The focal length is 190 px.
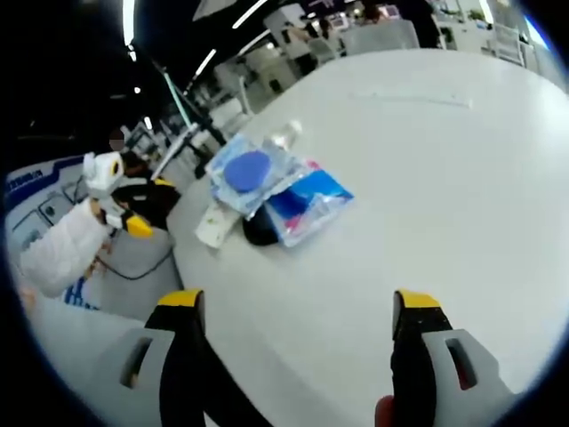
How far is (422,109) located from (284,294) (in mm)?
383

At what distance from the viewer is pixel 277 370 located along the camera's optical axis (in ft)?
0.474

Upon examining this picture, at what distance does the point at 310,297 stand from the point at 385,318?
8.1 cm

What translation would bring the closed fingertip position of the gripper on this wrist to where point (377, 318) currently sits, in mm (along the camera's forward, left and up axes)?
(10, -64, -43)

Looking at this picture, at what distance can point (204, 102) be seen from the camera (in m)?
3.908

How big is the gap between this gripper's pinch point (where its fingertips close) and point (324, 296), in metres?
0.063

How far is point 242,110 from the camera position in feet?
5.667

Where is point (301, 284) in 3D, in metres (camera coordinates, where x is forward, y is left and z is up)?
(0.198, -0.008, -0.083)

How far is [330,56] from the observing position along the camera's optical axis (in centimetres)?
204.8

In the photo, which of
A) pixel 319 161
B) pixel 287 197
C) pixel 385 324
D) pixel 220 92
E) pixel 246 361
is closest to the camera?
pixel 385 324

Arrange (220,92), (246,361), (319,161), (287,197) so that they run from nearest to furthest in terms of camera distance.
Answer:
(246,361) → (287,197) → (319,161) → (220,92)

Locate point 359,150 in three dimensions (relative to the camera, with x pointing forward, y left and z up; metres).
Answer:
(0.275, -0.103, 0.092)

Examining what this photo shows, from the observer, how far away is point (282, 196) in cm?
26.2

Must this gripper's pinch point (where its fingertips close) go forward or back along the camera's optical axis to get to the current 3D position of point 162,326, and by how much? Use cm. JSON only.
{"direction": "back", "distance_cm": 6.8}

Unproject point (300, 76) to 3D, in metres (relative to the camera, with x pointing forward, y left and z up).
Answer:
(2.980, -0.110, 2.547)

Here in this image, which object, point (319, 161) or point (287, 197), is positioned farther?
point (319, 161)

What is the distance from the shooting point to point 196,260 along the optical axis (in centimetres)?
32.9

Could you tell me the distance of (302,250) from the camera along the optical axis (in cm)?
22.5

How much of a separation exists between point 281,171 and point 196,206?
1.151ft

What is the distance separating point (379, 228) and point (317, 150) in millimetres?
195

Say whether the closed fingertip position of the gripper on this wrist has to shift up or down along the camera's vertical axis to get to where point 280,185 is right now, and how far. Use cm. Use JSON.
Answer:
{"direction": "up", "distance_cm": 8.2}

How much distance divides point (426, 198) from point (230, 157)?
32.2 cm

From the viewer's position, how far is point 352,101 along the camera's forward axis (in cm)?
38.6

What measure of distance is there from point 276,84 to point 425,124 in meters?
4.492

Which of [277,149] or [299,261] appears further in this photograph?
[277,149]

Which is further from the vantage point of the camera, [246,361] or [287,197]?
[287,197]

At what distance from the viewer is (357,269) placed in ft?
0.578
